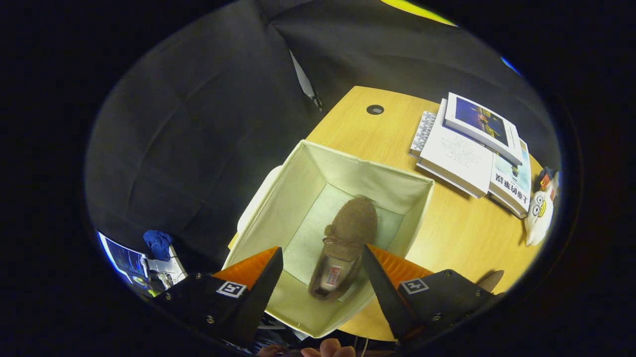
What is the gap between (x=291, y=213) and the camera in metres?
0.295

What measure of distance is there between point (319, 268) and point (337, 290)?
5.8 centimetres

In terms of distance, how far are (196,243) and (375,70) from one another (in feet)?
4.482

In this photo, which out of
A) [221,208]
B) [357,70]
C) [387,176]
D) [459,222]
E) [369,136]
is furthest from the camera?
[221,208]

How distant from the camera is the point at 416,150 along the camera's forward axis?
12.86 inches

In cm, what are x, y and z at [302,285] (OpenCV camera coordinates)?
(-4.2, 24.3, 27.8)

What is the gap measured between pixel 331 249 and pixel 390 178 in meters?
0.168

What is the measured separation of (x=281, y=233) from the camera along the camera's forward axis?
0.291m

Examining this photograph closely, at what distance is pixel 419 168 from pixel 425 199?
21.7 centimetres

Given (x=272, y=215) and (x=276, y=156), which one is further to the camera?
(x=276, y=156)

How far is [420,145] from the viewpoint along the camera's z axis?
1.067 ft

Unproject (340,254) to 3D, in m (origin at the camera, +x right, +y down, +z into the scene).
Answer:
(0.029, 0.135, 0.253)

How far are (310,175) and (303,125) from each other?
2.459ft

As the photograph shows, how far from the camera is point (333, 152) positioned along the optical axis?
0.220 metres

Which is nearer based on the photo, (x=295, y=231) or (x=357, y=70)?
(x=295, y=231)

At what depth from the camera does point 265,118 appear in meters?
0.711

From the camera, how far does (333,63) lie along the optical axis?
518 mm

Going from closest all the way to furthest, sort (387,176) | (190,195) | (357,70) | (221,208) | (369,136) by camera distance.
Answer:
1. (387,176)
2. (369,136)
3. (357,70)
4. (190,195)
5. (221,208)

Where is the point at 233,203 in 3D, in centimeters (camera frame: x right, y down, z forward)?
(-51.2, 11.9, 83.3)

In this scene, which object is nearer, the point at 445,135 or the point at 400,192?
the point at 400,192

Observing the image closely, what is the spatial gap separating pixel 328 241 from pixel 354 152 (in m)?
0.263

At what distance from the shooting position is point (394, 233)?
0.286 metres

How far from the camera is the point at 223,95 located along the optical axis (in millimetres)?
484
